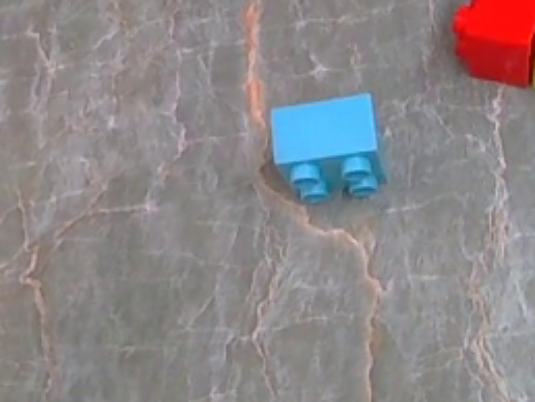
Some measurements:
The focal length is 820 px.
Tell me the width of the blue brick at (324, 146) in the real world.
32 millimeters
What is the Euclidean distance between the blue brick at (324, 146) and the small red brick at (502, 19)?
67 millimeters
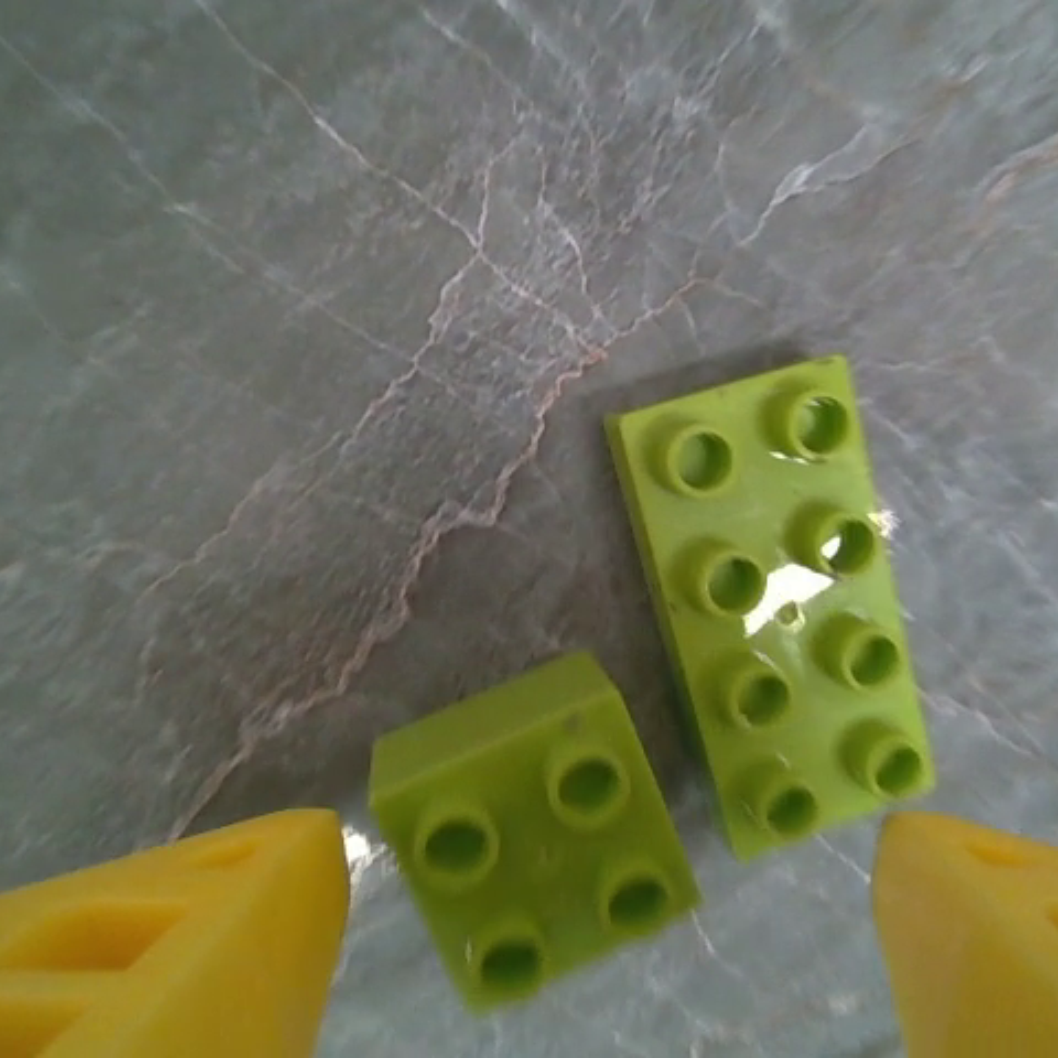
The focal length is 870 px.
Tell me the width of the small square brick at (532, 834) in the real world.
31 millimeters
What is the Euclidean distance between the small square brick at (532, 834) and the long brick at (774, 600)?
42 millimeters
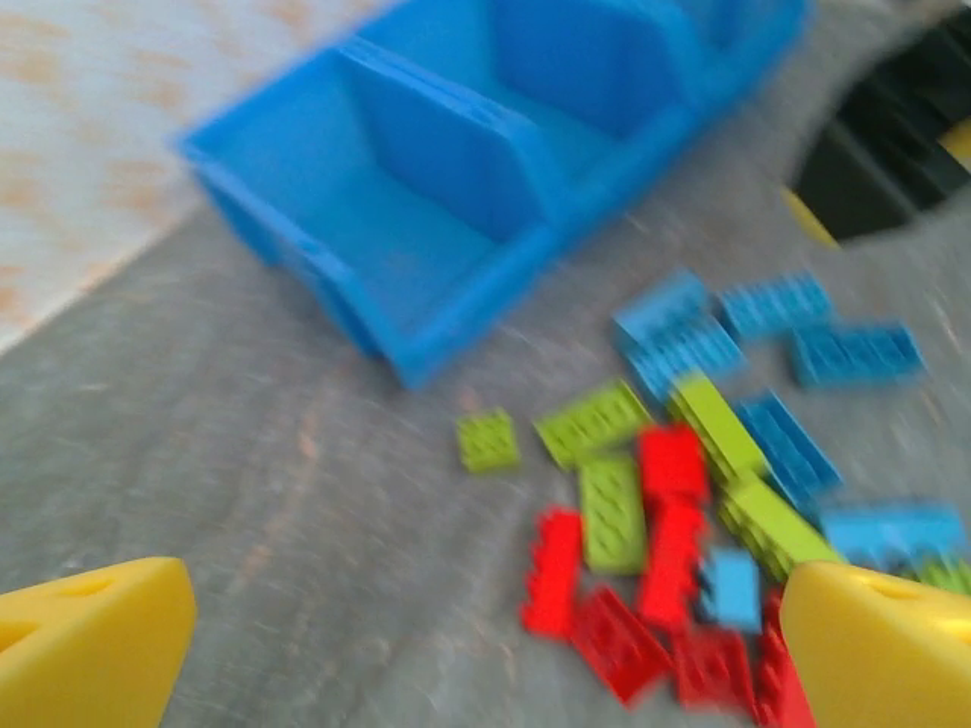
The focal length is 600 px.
Tell me the width of one of the red bricks in the real world.
34 millimeters
